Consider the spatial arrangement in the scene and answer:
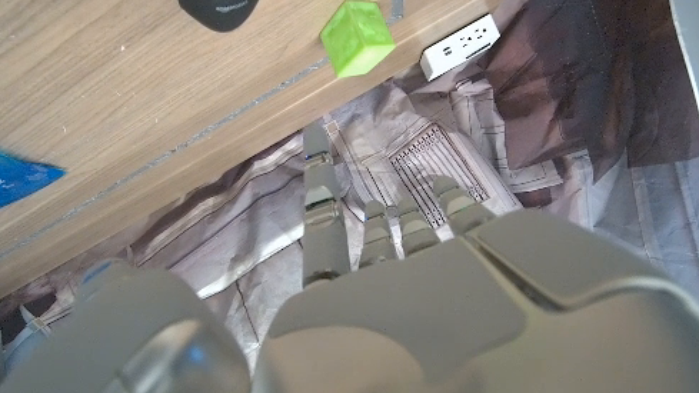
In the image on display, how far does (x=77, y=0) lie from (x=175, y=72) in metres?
0.113

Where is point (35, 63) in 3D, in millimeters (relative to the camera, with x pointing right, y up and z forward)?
(-219, 85, 216)

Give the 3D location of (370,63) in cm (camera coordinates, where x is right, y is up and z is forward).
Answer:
(2.5, 14.6, 37.7)

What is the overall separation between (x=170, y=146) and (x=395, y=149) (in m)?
0.436

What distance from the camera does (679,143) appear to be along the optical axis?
0.540 meters

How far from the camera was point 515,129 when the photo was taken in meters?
0.670

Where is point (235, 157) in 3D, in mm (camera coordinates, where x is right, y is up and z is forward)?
(-250, 78, 689)

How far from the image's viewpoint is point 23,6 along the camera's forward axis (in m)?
0.177

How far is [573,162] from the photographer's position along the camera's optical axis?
665 mm

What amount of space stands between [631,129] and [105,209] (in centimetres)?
99.5

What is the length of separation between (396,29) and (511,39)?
34.0 cm

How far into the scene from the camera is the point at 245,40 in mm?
309

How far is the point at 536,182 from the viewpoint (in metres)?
0.679

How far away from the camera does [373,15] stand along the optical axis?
0.353m

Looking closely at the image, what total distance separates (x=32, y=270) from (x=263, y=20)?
0.870m

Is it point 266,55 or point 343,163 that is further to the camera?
point 343,163

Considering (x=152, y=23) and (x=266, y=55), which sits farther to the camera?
(x=266, y=55)

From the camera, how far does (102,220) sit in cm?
64.6

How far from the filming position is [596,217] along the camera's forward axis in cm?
66.0

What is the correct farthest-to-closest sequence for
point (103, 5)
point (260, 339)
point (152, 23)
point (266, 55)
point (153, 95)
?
point (260, 339) → point (266, 55) → point (153, 95) → point (152, 23) → point (103, 5)

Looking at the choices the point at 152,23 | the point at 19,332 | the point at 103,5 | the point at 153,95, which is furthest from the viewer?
the point at 19,332

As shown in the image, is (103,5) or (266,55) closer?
(103,5)

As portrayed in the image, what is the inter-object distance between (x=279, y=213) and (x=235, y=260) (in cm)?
15.3
